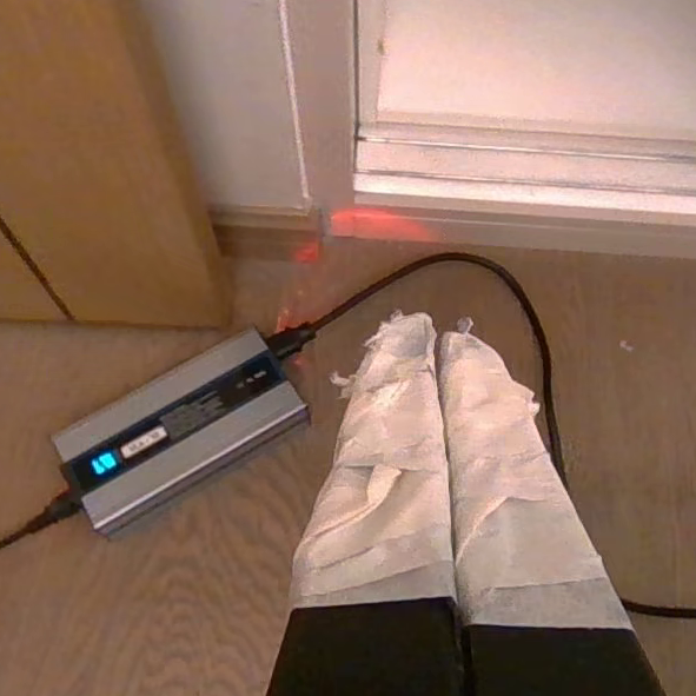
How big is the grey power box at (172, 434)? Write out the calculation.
Actual size ≈ 21.4 cm
Edge pixels: (72, 490), (283, 374)
Size in pixels = sqrt((283 - 72)^2 + (490 - 374)^2) = 241 px
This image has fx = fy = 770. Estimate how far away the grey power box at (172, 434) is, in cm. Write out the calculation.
Depth = focal length * actual size / size in pixels = 770 * 21.4 / 241 = 68.4 cm
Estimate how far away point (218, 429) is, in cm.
70.4
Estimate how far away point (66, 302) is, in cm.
74.1
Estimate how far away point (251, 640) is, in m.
0.68
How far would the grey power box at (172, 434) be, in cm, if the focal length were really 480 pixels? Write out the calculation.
Depth = focal length * actual size / size in pixels = 480 * 21.4 / 241 = 42.6 cm
